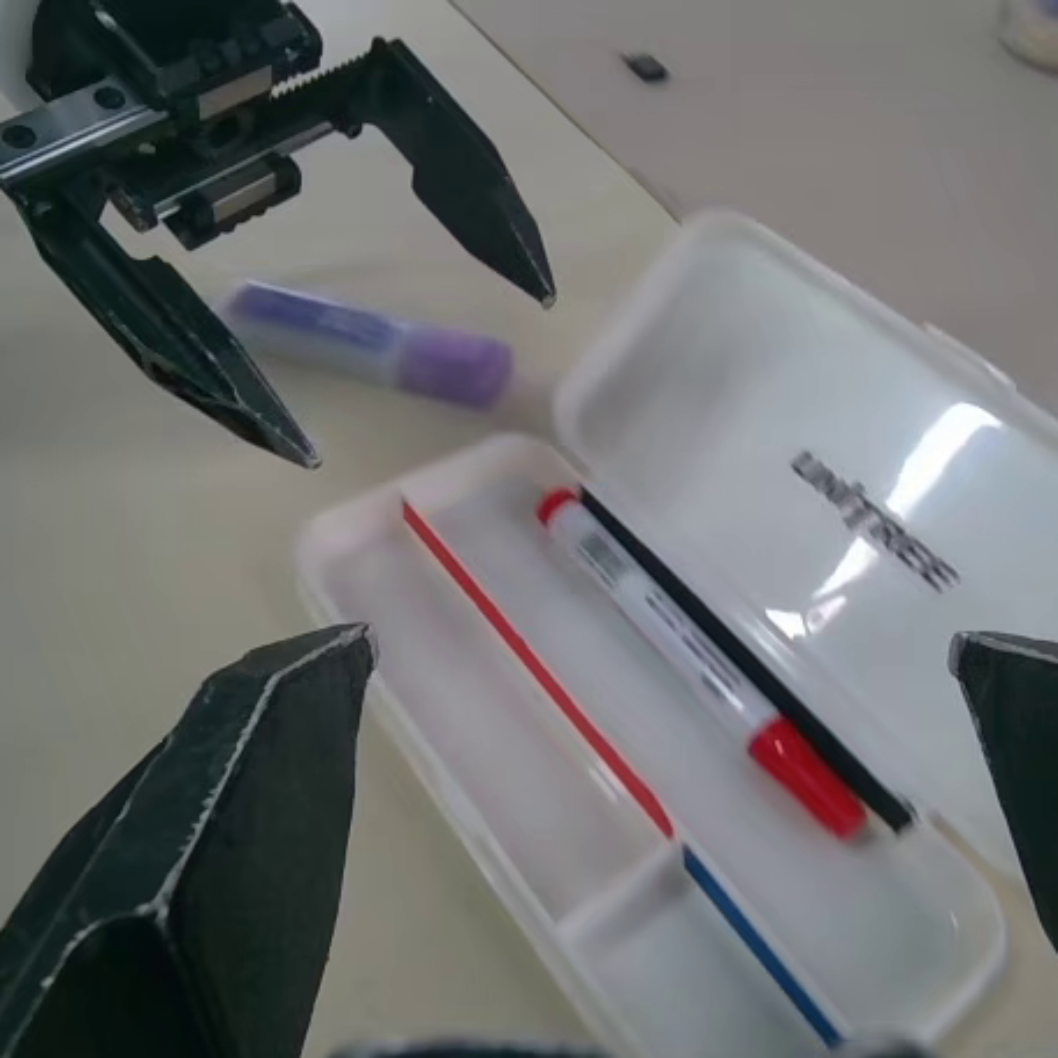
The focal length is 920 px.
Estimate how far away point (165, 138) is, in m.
0.200
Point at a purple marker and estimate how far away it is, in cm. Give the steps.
Location: (435, 360)
Edge pixels: (225, 311), (507, 378)
Apparent span = sqrt((507 - 225)^2 + (378 - 311)^2) = 290 px
True span: about 10.5 cm
Depth = focal length * true span / apparent span = 920 * 10.5 / 290 = 33.3 cm
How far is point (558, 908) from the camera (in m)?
0.211
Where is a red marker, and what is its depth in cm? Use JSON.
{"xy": [776, 743], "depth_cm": 22.8}
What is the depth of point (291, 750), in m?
0.077
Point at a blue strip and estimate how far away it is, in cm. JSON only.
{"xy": [697, 871], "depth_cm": 21.2}
